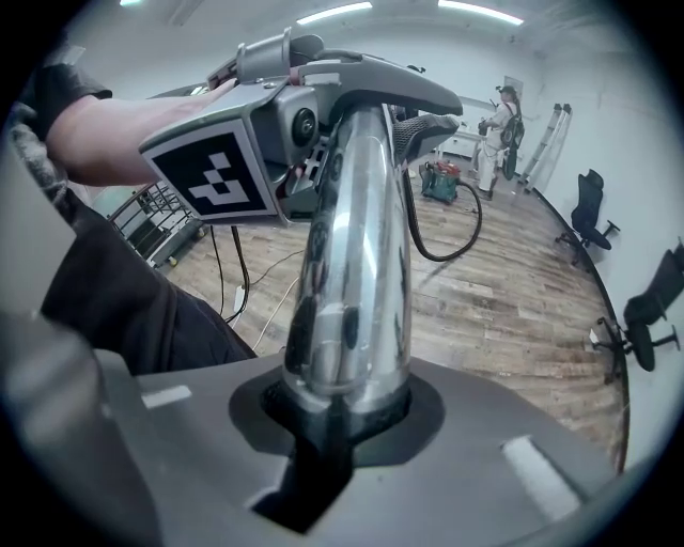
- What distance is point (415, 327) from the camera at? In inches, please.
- 34.5 in
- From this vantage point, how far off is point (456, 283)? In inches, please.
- 40.1 in
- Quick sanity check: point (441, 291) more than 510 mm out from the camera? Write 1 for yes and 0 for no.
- 1
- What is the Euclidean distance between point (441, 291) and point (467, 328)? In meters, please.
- 0.298 m
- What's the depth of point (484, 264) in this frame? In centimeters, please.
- 109.4 cm
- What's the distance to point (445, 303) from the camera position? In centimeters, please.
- 93.8 cm
